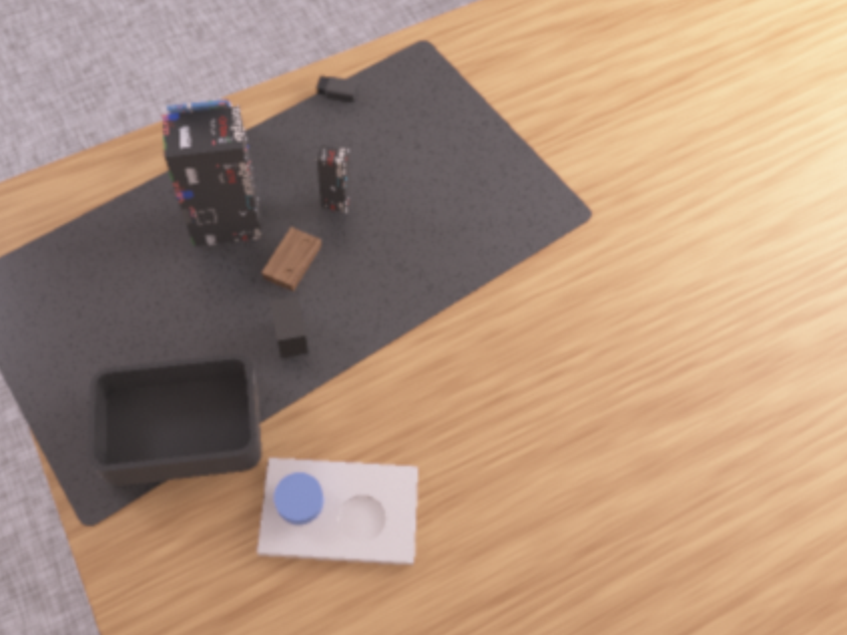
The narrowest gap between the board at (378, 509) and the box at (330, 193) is 28 centimetres.
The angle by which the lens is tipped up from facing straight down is 28°.
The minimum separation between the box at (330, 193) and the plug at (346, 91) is 13 centimetres.
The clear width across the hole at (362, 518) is 4 centimetres.
